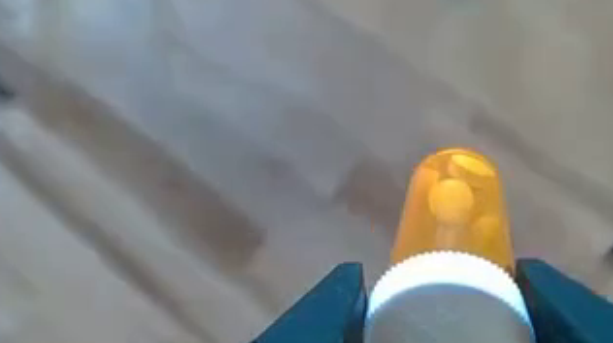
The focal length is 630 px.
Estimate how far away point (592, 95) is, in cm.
25.8
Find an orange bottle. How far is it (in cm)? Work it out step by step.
Position in the image: (449, 330)
Opposite edges: (368, 302), (511, 271)
Size in pixels = sqrt((511 - 368)^2 + (302 - 271)^2) = 146 px
True size: about 2.1 cm
Depth = focal length * true size / size in pixels = 630 * 2.1 / 146 = 9.1 cm
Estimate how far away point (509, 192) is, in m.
0.404
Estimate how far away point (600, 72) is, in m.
0.259
